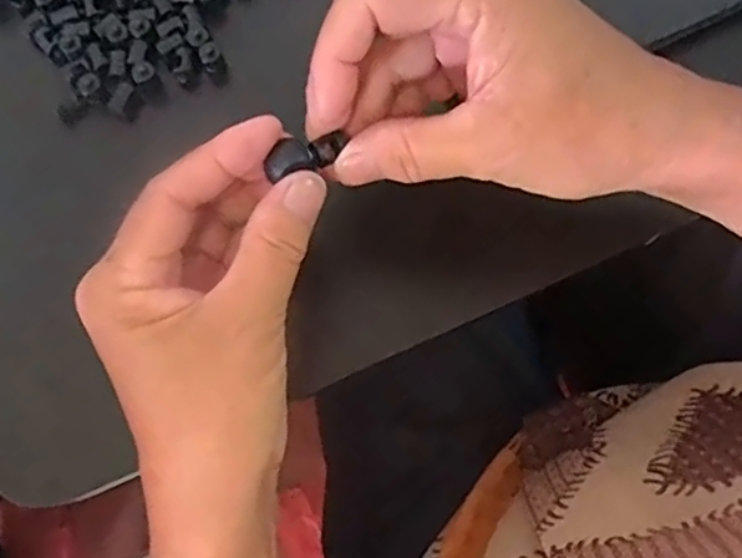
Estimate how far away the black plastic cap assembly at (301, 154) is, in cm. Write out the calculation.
Endpoints: (263, 165), (349, 138)
Physical size ≈ 3.1 cm
Apparent size = √((349 − 263)² + (165 − 138)²) = 90 px
Focal length ≈ 730 px
Distance from the camera = focal length × physical size / apparent size = 730 × 3.1 / 90 = 25.1 cm
